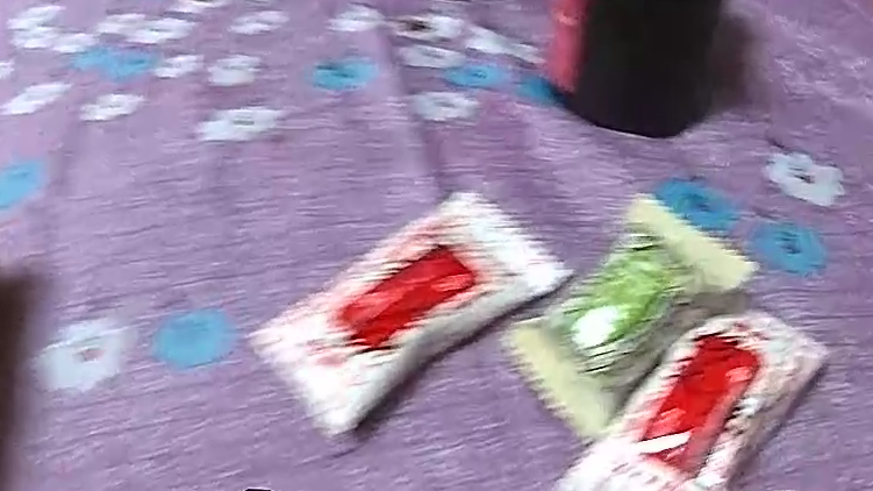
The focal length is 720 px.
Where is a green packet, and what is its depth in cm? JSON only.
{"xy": [592, 346], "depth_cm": 16.1}
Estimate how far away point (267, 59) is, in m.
0.250
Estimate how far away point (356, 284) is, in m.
0.174
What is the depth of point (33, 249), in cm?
18.6
